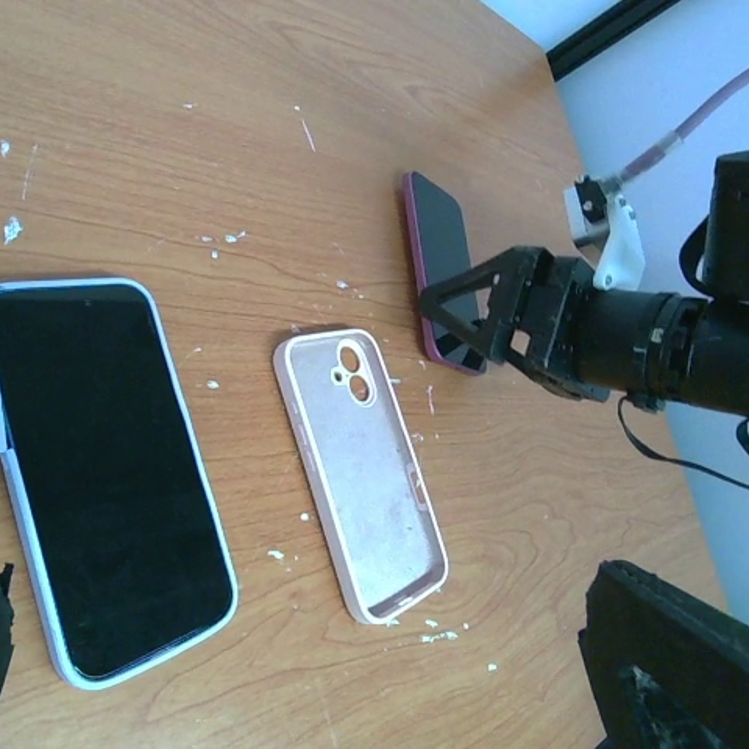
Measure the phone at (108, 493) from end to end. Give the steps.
Real span ≈ 15.1 cm
Edge pixels: (48, 281), (157, 664)
Apparent span = √((157 − 48)² + (664 − 281)²) = 398 px
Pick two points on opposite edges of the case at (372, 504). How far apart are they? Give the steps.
Real span ≈ 15.4 cm
Edge pixels: (319, 332), (405, 608)
Apparent span = √((405 − 319)² + (608 − 332)²) = 289 px
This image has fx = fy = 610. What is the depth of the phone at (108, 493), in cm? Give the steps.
Distance = focal length × real span ÷ apparent span = 610 × 15.1 ÷ 398 = 23.1 cm
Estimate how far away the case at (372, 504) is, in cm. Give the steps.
Distance = focal length × real span ÷ apparent span = 610 × 15.4 ÷ 289 = 32.5 cm
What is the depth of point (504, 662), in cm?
37.1
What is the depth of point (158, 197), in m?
0.30
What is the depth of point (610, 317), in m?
0.32
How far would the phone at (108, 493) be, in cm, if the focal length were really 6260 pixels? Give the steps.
Distance = focal length × real span ÷ apparent span = 6260 × 15.1 ÷ 398 = 237.5 cm
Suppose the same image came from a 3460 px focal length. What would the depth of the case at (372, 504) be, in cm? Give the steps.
Distance = focal length × real span ÷ apparent span = 3460 × 15.4 ÷ 289 = 184.4 cm
